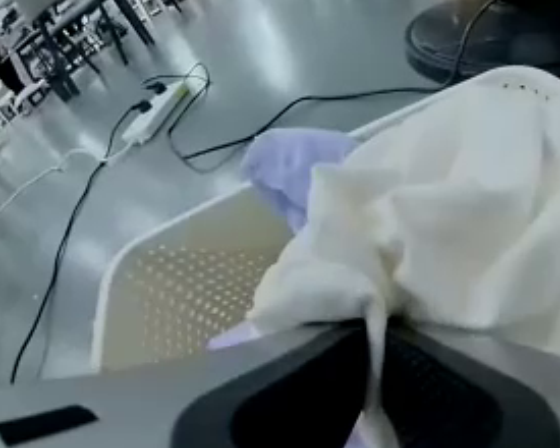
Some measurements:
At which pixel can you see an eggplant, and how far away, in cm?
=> There isn't an eggplant in this view.
